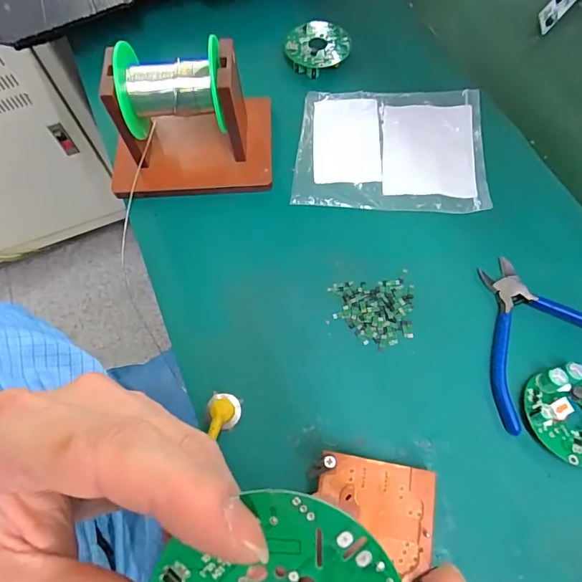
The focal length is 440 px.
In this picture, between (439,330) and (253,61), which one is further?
(253,61)

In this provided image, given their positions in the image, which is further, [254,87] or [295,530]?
[254,87]

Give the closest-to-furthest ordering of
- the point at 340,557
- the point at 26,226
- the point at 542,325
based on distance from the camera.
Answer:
1. the point at 340,557
2. the point at 542,325
3. the point at 26,226

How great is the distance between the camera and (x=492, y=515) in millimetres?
280

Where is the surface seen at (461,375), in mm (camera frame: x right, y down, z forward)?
(120, 60, 310)

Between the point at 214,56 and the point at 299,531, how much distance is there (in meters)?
0.321

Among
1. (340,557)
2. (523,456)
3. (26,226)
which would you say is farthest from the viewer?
(26,226)

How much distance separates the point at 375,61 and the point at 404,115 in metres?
0.070

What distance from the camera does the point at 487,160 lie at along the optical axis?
1.256 ft

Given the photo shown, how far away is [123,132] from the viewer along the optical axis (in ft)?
1.144

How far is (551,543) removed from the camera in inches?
10.70

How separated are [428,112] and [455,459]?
0.299 meters

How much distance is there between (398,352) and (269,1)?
382mm

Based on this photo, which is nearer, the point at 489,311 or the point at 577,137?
the point at 489,311

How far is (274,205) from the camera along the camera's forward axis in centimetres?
37.7

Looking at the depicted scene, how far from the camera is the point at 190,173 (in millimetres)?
405

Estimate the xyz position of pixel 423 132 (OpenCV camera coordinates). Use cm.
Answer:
(11.9, -14.2, 39.7)

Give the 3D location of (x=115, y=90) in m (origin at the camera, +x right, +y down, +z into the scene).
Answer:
(-0.129, -0.147, 0.323)

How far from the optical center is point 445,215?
364 mm

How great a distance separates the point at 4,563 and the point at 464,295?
0.308 meters

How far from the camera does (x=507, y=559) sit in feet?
0.887

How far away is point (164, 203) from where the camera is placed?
15.34 inches

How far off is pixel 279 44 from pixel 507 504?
44.0 cm
